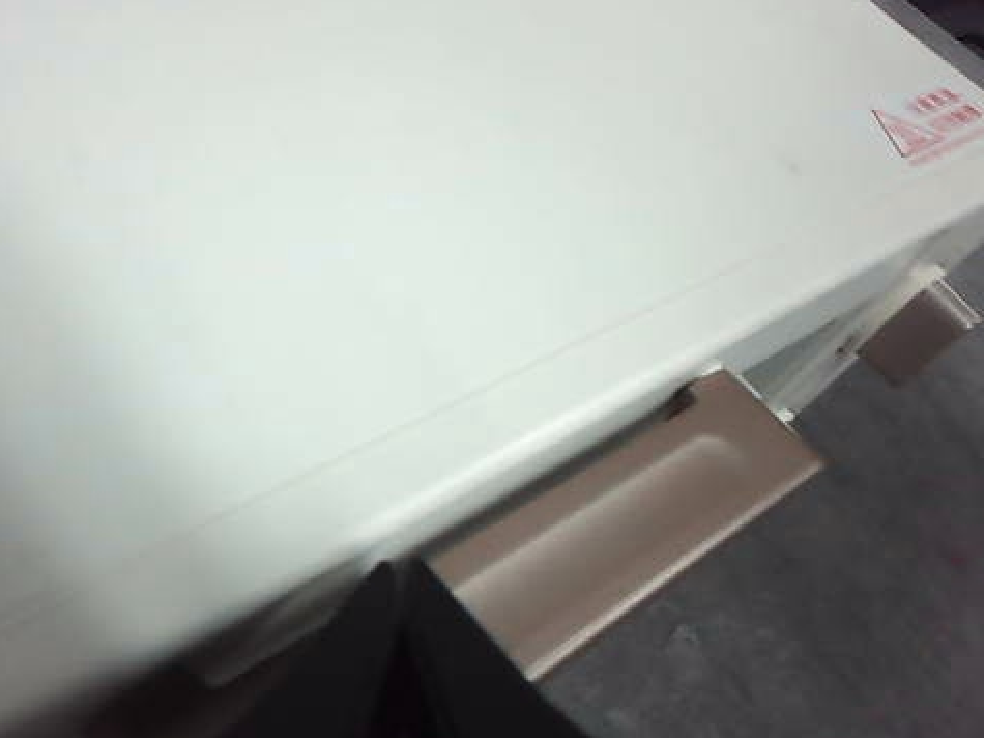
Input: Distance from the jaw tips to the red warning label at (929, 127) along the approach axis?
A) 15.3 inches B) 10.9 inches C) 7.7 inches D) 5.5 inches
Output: D) 5.5 inches
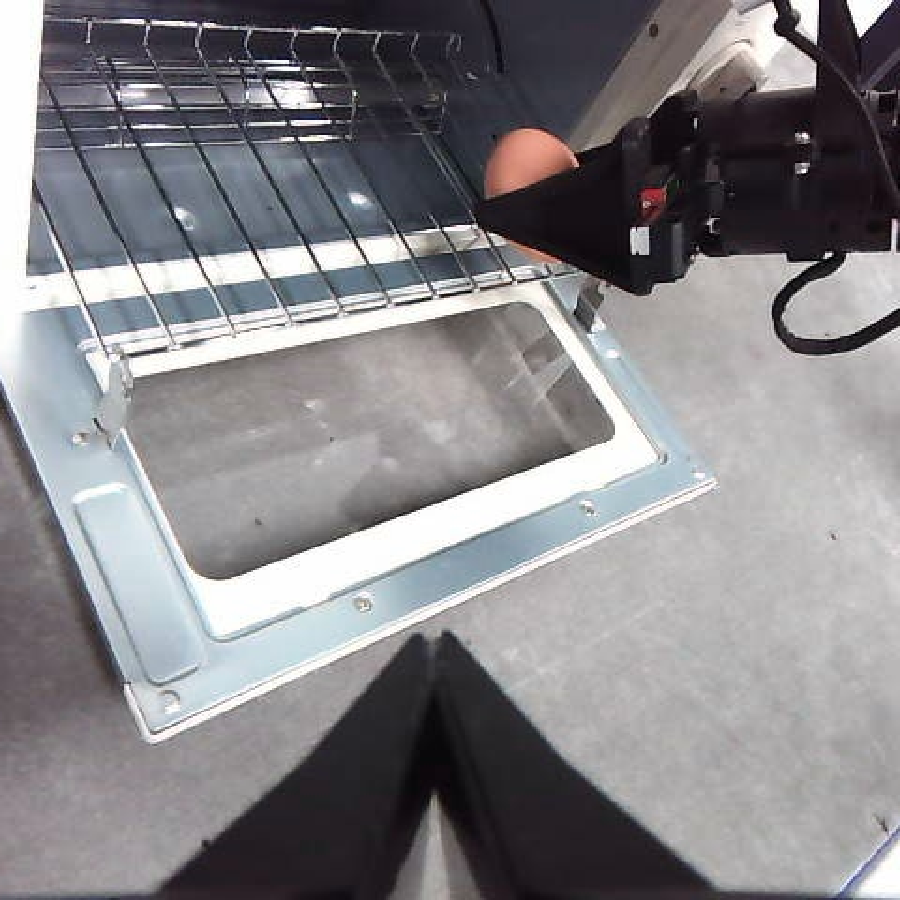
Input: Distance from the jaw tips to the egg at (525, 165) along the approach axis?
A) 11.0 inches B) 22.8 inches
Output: A) 11.0 inches
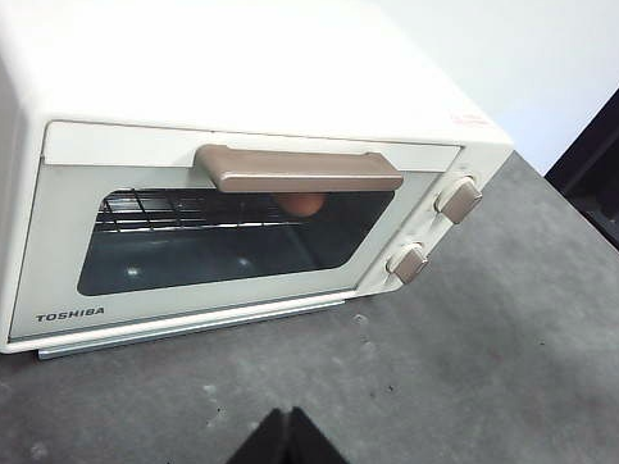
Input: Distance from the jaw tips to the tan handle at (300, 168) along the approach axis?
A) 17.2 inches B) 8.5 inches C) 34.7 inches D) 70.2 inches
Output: B) 8.5 inches
